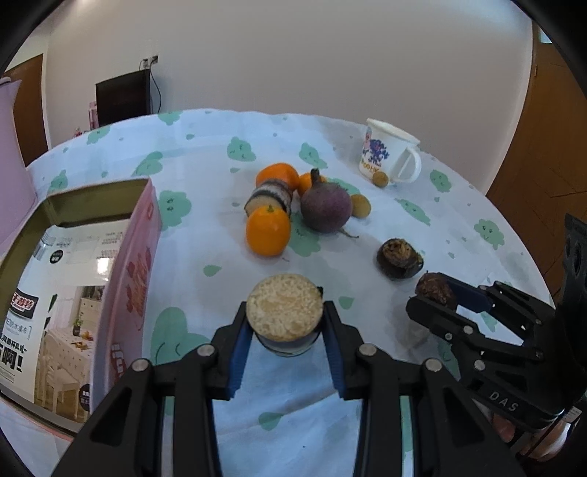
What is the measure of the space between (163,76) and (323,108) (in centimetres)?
118.5

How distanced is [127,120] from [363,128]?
47.0 cm

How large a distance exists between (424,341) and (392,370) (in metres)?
0.114

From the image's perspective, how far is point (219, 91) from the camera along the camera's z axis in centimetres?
111.7

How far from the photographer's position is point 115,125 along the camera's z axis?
0.247 meters

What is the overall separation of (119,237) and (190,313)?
10.8 centimetres

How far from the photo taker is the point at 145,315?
12.6cm

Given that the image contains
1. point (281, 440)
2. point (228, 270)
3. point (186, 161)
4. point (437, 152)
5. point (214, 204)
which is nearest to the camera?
point (281, 440)

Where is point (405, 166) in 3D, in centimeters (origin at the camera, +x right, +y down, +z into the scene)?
(19.3, -13.7, 31.1)

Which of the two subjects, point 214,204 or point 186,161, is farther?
point 186,161

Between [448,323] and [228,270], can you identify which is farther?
[228,270]

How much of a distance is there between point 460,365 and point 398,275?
0.108 metres

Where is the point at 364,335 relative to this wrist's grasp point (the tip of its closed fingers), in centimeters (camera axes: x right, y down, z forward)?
(5.5, 2.5, 1.5)

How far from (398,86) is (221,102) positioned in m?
1.072

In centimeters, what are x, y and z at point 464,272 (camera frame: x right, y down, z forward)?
(22.7, 2.8, 22.1)

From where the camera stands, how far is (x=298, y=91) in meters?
1.040

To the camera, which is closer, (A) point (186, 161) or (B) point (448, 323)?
(B) point (448, 323)

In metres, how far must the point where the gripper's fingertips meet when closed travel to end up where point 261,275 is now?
0.046

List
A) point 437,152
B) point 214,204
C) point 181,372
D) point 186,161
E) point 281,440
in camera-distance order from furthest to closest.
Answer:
point 437,152, point 186,161, point 214,204, point 281,440, point 181,372

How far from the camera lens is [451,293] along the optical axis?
0.416 ft

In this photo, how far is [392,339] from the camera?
14.5 cm

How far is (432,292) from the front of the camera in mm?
127

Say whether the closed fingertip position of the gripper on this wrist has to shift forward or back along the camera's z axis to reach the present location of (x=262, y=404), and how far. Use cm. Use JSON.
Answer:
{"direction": "back", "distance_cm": 2.8}

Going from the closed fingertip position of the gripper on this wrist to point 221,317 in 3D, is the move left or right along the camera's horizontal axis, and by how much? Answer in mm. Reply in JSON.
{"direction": "left", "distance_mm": 43}

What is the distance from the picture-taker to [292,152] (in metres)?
0.356

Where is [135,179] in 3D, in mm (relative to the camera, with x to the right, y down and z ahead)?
(-132, -62, 157)

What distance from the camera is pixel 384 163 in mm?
322
